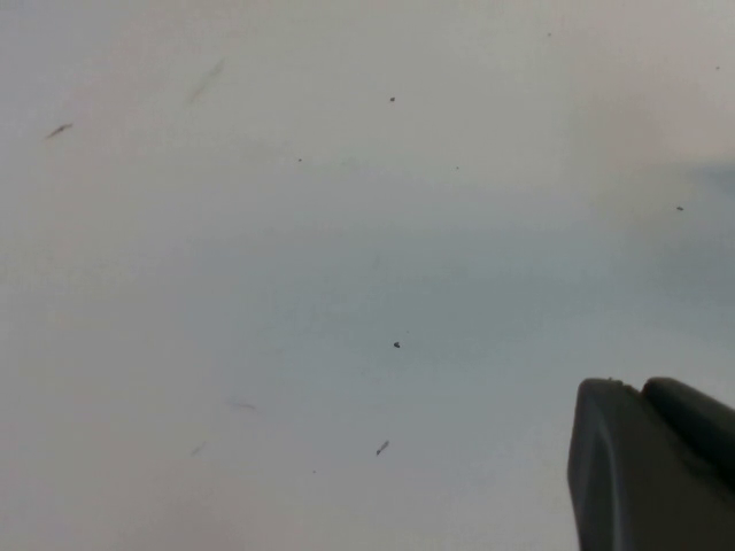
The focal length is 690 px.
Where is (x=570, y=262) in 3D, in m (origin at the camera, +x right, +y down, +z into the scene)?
(0.090, -0.013, 0.306)

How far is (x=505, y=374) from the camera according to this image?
10.45 inches

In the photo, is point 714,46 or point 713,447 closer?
point 713,447

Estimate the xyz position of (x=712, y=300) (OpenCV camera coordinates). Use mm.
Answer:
(144, 4, 291)

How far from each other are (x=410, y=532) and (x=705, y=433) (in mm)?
149

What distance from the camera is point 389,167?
35.4 centimetres

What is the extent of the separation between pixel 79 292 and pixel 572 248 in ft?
0.708

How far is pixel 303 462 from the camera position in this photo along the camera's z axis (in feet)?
0.792

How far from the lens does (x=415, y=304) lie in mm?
291

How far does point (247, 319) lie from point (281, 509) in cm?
8.6

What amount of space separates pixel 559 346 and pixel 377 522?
0.103m

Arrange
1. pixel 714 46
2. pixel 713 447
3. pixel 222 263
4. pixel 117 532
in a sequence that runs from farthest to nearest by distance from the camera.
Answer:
pixel 714 46, pixel 222 263, pixel 117 532, pixel 713 447

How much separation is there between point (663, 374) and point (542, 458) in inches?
2.45

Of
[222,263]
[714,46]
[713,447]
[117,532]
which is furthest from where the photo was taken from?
[714,46]

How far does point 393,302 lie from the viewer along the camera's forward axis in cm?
29.2

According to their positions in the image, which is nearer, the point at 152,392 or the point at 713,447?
the point at 713,447

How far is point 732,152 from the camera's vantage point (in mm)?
359

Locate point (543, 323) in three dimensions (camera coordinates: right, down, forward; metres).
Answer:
(0.073, 0.013, 0.282)

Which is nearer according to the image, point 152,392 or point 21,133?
point 152,392

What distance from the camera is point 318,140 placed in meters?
0.372

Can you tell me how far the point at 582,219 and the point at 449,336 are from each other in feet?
0.318

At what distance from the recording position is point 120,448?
0.247 m

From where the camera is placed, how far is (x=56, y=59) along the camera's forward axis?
429 millimetres
